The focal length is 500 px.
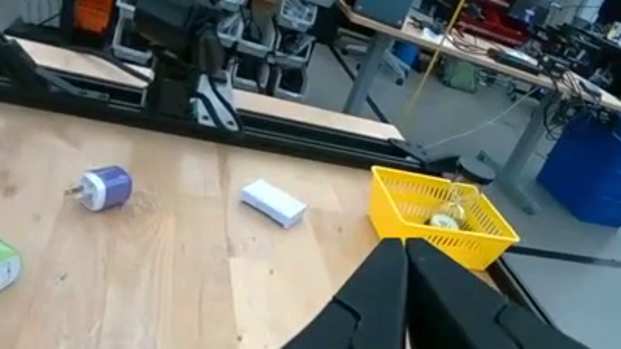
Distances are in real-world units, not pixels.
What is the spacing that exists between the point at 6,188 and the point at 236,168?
228 millimetres

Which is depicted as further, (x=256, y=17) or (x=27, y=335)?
(x=256, y=17)

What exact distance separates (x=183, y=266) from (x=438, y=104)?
12.040 ft

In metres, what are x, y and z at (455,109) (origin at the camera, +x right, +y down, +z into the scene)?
(1.155, -0.515, 3.886)

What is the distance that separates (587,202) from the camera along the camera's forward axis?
2891 millimetres

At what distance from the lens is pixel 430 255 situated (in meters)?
0.092

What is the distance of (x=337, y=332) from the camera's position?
6.4 cm

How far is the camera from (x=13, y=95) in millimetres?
555

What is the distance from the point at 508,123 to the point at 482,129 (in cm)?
51.4

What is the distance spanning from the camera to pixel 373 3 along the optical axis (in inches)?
82.38

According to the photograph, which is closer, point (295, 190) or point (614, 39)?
point (295, 190)

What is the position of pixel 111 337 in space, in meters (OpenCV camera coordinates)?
(-0.134, 0.110, 0.351)

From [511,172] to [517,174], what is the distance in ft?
0.137

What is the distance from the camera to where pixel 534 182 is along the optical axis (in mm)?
3258

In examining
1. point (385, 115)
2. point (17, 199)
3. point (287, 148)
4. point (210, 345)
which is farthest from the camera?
point (385, 115)

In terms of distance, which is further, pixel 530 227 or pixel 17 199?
pixel 530 227

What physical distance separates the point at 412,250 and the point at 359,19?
2099 millimetres

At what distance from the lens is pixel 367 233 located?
0.563 metres

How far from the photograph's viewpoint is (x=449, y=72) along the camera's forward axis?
4515mm

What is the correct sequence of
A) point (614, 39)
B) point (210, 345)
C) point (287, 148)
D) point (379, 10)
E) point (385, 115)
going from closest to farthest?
point (210, 345), point (287, 148), point (379, 10), point (385, 115), point (614, 39)

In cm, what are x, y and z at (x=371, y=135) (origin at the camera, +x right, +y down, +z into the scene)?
(9.6, -6.0, 77.1)

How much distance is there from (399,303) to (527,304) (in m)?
0.497

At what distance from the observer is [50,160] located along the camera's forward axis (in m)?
0.495
